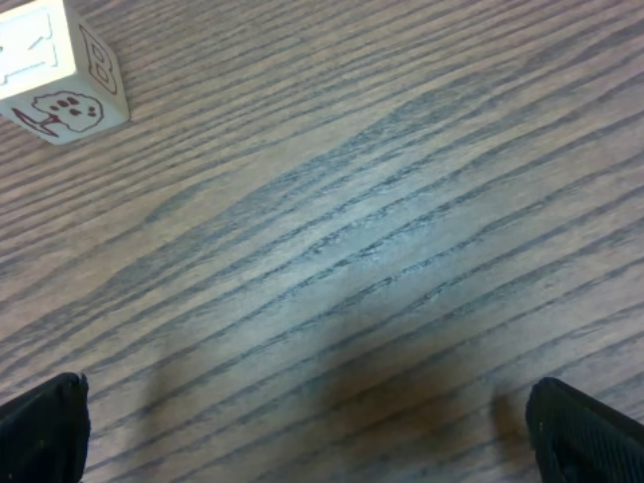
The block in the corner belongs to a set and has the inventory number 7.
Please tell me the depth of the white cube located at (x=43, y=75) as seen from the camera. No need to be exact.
approximately 13 centimeters
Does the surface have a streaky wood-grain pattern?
Yes, it does.
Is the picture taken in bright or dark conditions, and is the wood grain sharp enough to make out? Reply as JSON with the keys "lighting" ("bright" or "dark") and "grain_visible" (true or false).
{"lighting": "bright", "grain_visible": true}
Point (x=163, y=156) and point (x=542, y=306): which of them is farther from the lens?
point (x=163, y=156)
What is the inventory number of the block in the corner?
Number 7
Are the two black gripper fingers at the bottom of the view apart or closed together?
The two gripper fingers are apart.
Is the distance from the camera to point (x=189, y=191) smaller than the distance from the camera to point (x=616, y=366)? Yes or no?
no
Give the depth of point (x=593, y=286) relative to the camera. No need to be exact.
approximately 13 centimeters
